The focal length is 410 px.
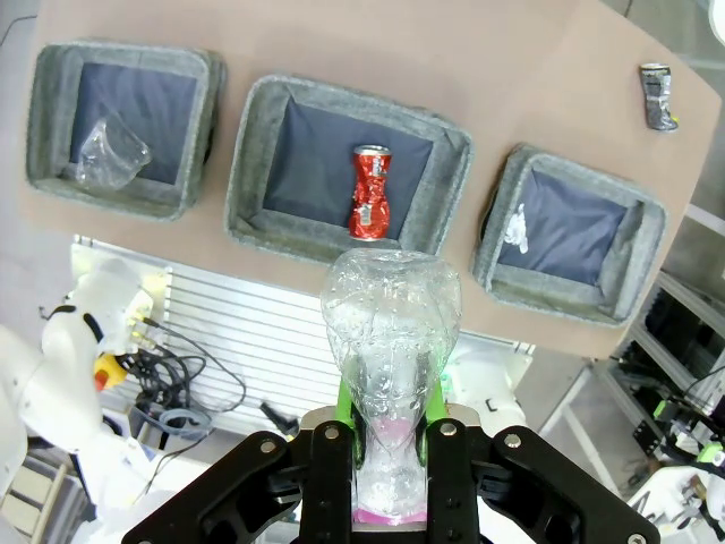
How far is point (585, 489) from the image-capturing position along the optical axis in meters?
0.080

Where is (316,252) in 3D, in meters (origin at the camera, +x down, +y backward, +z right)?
(-0.037, -0.569, -0.068)

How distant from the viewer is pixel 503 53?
497mm

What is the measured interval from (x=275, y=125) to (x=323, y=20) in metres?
0.158

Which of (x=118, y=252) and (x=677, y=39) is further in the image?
(x=677, y=39)

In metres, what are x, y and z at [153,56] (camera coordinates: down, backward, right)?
(-0.308, -0.458, -0.294)

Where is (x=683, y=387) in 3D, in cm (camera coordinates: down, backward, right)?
(43.5, -125.8, 127.9)

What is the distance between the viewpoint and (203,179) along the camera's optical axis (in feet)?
1.825

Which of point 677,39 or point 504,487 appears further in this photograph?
point 677,39

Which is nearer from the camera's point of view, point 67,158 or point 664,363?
point 67,158

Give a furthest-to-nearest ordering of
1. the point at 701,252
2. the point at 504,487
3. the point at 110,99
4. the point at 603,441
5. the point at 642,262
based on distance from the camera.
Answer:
the point at 603,441
the point at 701,252
the point at 642,262
the point at 110,99
the point at 504,487

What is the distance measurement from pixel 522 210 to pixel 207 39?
0.519 metres

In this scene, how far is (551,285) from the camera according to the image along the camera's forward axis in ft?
2.130

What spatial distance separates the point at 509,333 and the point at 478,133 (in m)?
0.355

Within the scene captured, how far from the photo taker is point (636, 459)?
2.416 meters

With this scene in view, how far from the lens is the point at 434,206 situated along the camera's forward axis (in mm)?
562

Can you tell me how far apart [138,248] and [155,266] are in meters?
0.167

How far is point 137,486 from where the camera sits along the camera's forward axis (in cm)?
86.4

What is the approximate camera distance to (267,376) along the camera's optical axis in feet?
2.916

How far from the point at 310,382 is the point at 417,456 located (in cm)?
81.5

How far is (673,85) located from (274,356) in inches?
37.52

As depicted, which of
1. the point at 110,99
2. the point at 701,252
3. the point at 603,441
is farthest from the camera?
the point at 603,441

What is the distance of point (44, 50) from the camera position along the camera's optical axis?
0.368 meters
